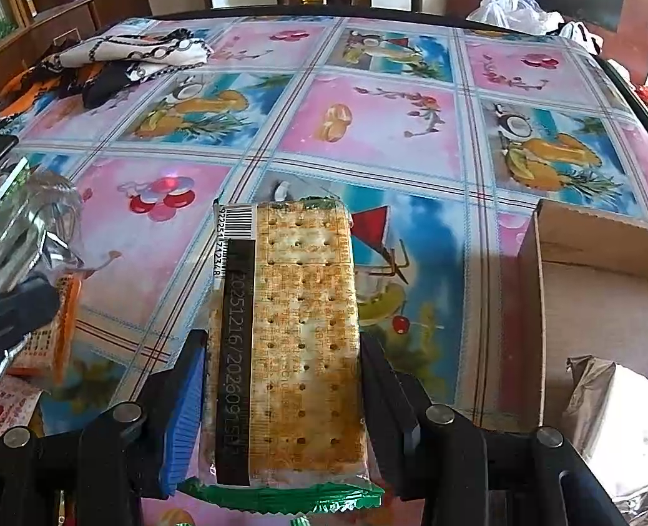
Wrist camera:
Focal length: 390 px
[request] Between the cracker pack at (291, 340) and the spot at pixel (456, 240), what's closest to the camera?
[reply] the cracker pack at (291, 340)
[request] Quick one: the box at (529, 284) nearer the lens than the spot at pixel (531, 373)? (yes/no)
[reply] no
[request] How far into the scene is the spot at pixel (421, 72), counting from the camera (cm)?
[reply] approximately 33.4 cm
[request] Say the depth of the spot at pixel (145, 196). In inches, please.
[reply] approximately 9.2 in
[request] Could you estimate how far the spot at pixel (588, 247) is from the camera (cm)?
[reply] approximately 17.6 cm
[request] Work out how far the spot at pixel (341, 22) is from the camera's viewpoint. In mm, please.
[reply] approximately 424 mm
